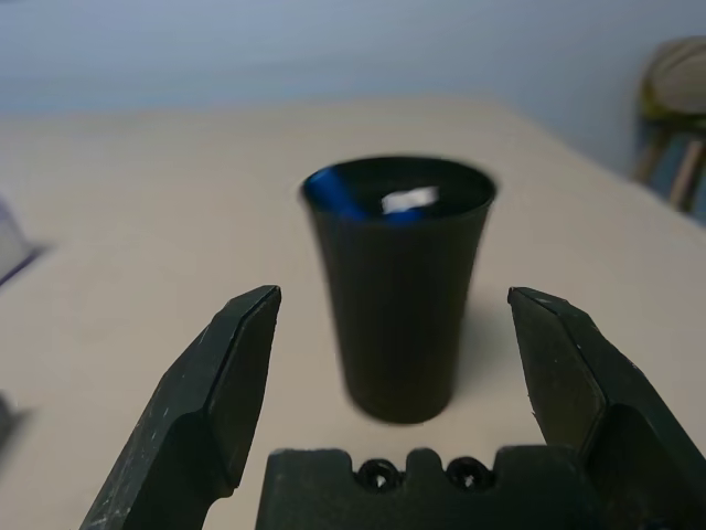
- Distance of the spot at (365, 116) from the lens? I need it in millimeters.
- Approx. 810 mm
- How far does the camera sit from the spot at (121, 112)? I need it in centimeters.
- Approx. 100.7 cm
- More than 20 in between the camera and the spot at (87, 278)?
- No
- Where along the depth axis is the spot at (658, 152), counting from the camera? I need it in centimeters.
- Approx. 130.5 cm
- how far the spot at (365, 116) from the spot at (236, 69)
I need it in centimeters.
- Approx. 66.5 cm
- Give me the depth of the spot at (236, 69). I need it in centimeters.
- Approx. 127.2 cm
